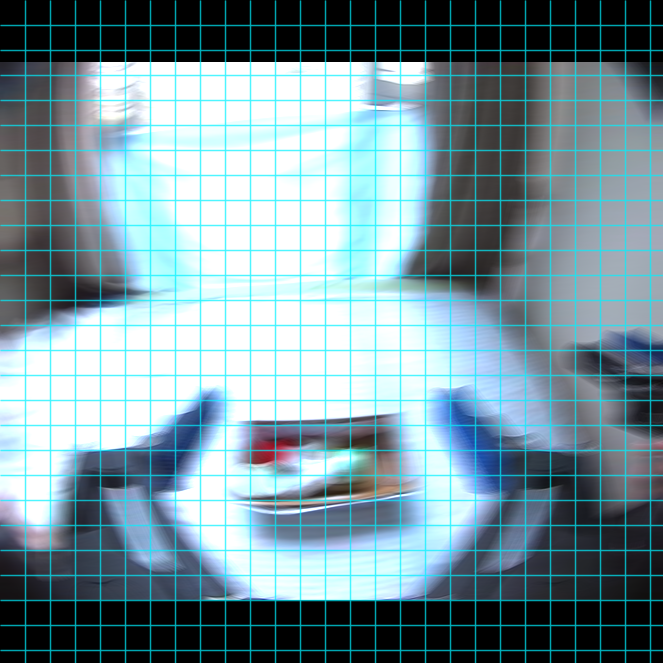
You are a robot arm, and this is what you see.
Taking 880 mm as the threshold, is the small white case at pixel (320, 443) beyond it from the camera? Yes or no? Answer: No
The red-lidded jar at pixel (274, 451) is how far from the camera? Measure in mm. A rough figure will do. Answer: 424 mm
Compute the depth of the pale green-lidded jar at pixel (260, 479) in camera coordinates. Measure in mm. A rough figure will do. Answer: 381 mm
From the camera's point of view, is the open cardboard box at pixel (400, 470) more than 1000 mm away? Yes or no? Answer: No
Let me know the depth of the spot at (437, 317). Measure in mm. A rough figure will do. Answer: 807 mm
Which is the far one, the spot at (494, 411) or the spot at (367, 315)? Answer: The spot at (367, 315)
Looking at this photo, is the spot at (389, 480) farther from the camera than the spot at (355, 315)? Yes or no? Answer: No
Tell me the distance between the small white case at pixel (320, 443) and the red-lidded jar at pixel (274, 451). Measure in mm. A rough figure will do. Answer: 107 mm
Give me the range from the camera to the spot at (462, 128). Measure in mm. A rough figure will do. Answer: 565 mm
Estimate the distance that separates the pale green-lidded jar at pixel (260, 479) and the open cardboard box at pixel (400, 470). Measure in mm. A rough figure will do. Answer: 263 mm
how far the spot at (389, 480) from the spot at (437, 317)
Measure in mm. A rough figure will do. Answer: 547 mm
